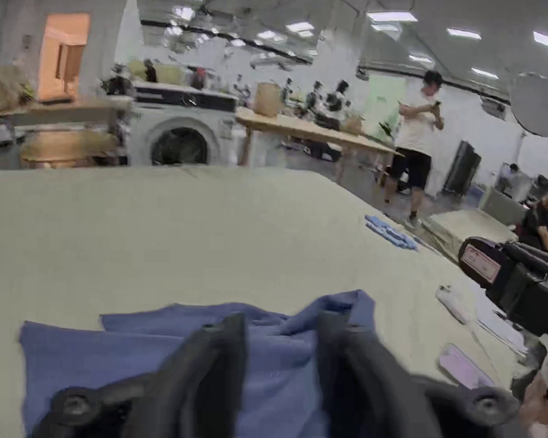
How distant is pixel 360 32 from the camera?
199.92 inches

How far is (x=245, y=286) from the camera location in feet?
1.367

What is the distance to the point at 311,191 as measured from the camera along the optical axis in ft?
3.136

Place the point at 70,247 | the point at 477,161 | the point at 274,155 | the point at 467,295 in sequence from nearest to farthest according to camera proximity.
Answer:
1. the point at 70,247
2. the point at 467,295
3. the point at 274,155
4. the point at 477,161

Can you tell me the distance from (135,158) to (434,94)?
2560mm

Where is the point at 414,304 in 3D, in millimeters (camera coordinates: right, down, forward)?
(321, 199, 464)

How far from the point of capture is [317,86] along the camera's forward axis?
15.803 ft

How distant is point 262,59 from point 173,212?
27.273ft

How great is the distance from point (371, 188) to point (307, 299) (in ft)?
11.537

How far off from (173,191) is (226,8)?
8.443 meters

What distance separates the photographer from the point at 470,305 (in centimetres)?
46.4

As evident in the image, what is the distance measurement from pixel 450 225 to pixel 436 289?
1.233m

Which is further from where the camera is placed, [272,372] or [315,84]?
[315,84]

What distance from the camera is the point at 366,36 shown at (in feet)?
17.602

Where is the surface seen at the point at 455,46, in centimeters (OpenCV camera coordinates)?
(482.9, -455.5, 397.0)

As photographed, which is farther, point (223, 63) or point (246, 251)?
point (223, 63)

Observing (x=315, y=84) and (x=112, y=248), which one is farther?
(x=315, y=84)

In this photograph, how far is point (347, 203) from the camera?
937 millimetres

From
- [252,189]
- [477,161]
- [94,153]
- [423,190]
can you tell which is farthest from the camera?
[477,161]

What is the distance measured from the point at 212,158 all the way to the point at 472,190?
6.644 metres

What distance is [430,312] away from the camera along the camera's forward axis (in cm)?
44.5

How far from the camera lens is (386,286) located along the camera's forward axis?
1.655 feet

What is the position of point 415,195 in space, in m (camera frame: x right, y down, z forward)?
(1.524, -0.239, 2.270)
